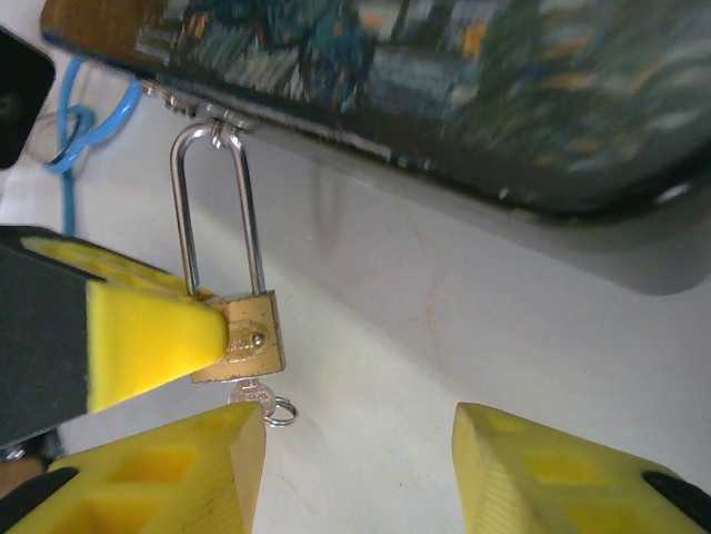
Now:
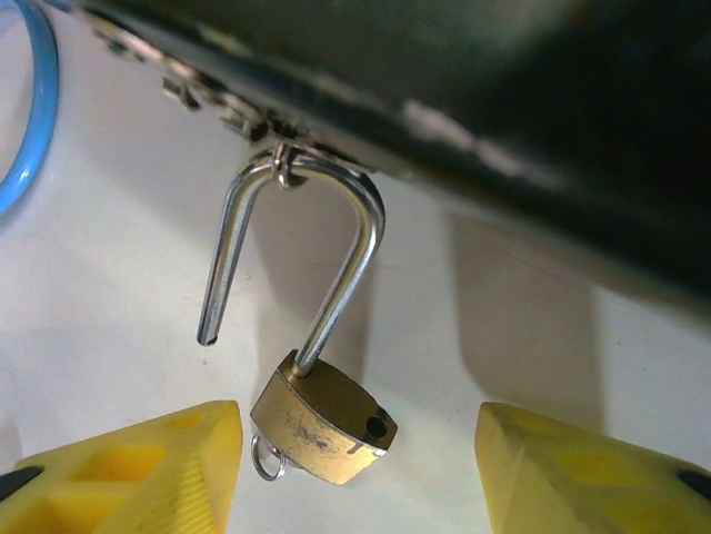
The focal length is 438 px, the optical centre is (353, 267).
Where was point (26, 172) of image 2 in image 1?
[127, 106]
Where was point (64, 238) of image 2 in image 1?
[141, 145]
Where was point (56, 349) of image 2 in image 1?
[125, 212]
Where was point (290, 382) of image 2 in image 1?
moved
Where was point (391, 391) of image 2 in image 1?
[270, 209]
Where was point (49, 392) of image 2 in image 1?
[117, 238]
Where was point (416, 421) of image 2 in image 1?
[276, 223]
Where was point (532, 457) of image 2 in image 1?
on the gripper
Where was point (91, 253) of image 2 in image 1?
[152, 152]
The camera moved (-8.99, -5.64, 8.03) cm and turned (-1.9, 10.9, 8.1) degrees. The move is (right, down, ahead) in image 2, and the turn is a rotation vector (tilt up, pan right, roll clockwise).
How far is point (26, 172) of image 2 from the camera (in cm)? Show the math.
Same point in image 1: (127, 106)
Lens distortion: small
Corrected for the turn = (127, 106) rotated by (1.9, -10.9, -8.1) degrees = (-22, 111)
Shift in y = 111 - 172 = -61 px
Pixels from centre = 111 - 267 = -156 px
Depth = (focal length · move down - pixels from centre · move ahead) / shift = (438 · (-5.64) - (-156) · 8.03) / (-61) = (-2470.32 - (-1252.68)) / (-61) = -1217.64 / (-61) = 20.0 cm
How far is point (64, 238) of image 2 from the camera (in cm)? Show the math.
Same point in image 1: (141, 145)
Lens distortion: small
Corrected for the turn = (141, 145) rotated by (1.9, -10.9, -8.1) degrees = (4, 154)
Shift in y = 154 - 238 = -84 px
Pixels from centre = 154 - 267 = -113 px
Depth = (focal length · move down - pixels from centre · move ahead) / shift = (438 · (-5.64) - (-113) · 8.03) / (-84) = (-2470.32 - (-907.39)) / (-84) = -1562.93 / (-84) = 18.6 cm
